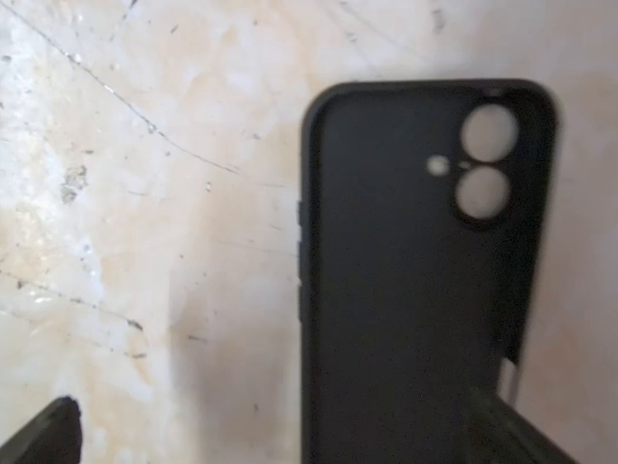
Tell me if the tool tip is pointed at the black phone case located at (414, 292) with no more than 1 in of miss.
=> No
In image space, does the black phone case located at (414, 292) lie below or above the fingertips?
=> Above
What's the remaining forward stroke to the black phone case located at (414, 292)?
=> 4.3 cm
